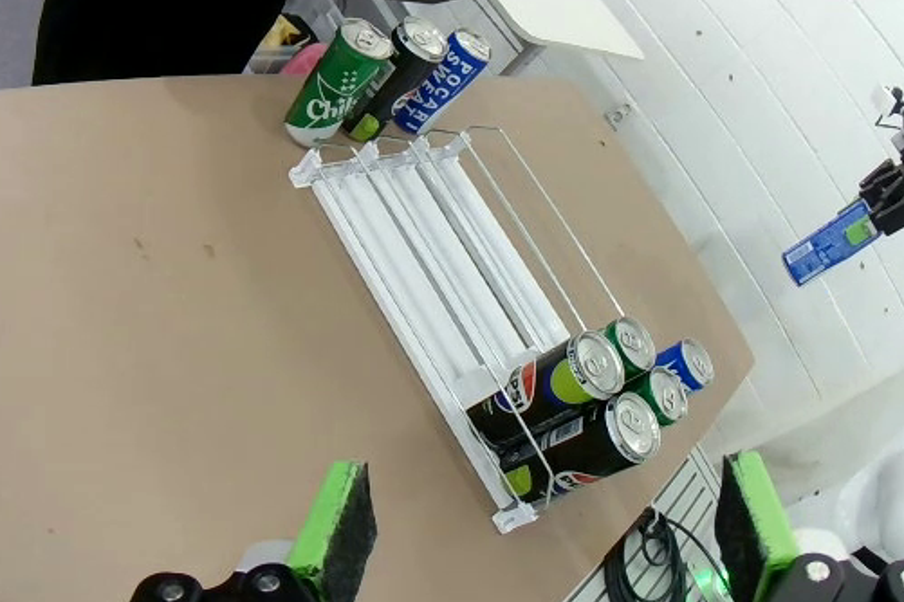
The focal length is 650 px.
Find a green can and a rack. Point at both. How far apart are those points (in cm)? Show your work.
Green can: at (627, 334), depth: about 53.6 cm
Rack: at (459, 296), depth: about 64.0 cm
Gap across the image: about 14.3 cm
Depth gap = 64.0 - 53.6 = 10.4 cm
Total distance = sqrt(gap across the image^2 + depth gap^2) = sqrt(14.3^2 + 10.4^2) = 17.7 cm
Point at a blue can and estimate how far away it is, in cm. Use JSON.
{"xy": [684, 359], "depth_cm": 58.2}
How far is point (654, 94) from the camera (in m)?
2.018
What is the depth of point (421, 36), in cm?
60.7
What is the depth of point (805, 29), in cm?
163.1
